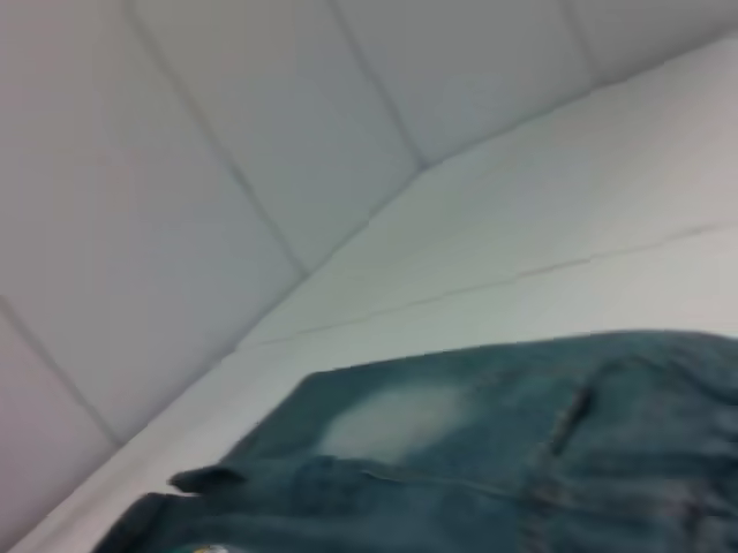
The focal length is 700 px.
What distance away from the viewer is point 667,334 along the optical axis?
16.53 inches

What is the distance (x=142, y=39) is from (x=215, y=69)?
0.12 meters

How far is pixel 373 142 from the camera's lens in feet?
4.24

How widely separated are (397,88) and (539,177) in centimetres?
51.9

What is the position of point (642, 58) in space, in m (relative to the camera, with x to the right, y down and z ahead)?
(0.399, -0.330, 1.053)

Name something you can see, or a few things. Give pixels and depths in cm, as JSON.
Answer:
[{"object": "tabletop", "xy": [519, 242], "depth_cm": 72.2}]

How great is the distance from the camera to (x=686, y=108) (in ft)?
2.59

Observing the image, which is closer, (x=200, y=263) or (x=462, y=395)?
(x=462, y=395)

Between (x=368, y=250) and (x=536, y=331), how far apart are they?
0.58 m

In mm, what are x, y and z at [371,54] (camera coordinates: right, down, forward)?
(-7, -418, 1307)

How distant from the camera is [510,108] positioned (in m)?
1.22

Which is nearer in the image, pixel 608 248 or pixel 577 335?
pixel 577 335

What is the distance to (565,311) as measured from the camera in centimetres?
53.0

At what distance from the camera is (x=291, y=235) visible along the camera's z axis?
45.46 inches

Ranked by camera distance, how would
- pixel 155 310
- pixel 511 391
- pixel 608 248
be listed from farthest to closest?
pixel 155 310
pixel 608 248
pixel 511 391

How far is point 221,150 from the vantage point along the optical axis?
3.581 ft

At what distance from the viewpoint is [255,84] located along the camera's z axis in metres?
1.14

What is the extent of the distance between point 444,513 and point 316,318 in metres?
0.56
